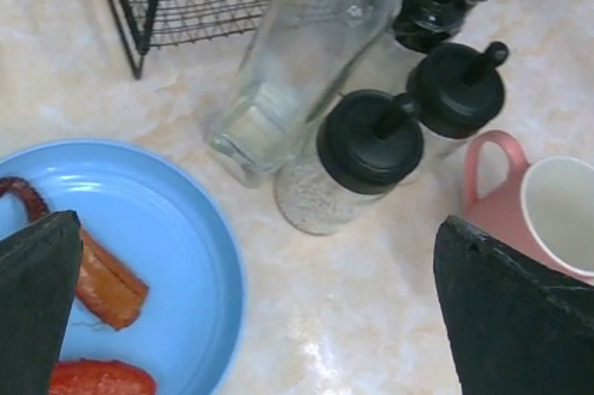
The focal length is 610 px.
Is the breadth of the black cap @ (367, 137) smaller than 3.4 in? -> Yes.
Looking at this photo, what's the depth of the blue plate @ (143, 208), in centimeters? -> It's roughly 41.7 cm from the lens.
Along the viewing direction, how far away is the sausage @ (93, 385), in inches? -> The sausage @ (93, 385) sits about 13.5 in away.
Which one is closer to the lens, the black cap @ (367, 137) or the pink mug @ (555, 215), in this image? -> Looks like the black cap.
